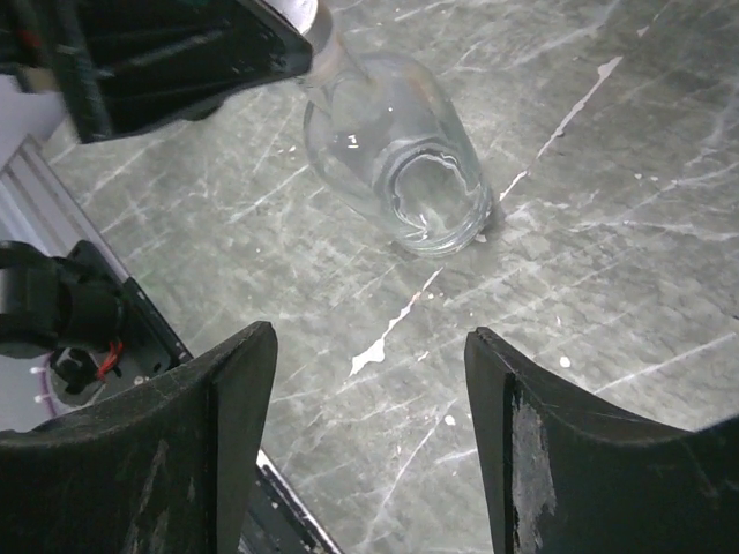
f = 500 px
The nearer to the camera, of the point at 54,251 and the point at 592,118, is the point at 592,118.
When the point at 394,493 and the point at 576,451 are compared by distance to the camera, the closer is the point at 576,451.
The depth of the point at 591,308 is 35.0 centimeters.
Between the point at 689,210 and the point at 375,428, the one that lies farther from the camera is the point at 375,428.
